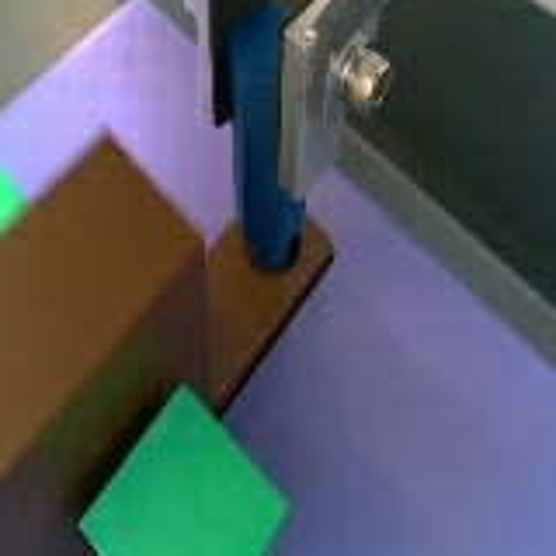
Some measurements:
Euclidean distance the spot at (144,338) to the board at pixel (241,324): 7.4 cm.
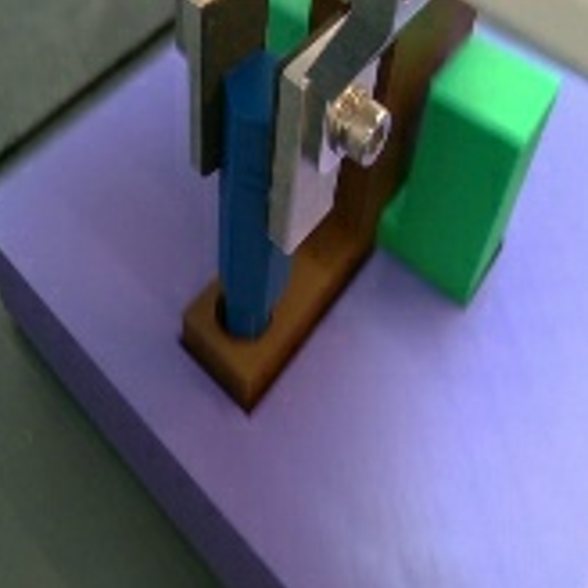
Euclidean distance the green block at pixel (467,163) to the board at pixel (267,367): 7.7 cm.
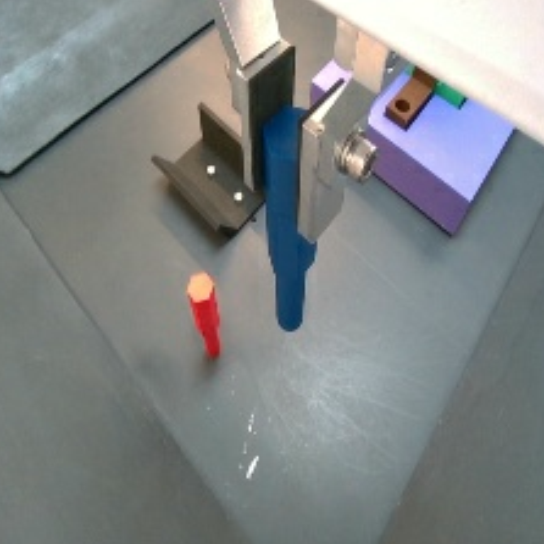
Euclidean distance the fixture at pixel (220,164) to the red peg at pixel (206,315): 21.9 cm.
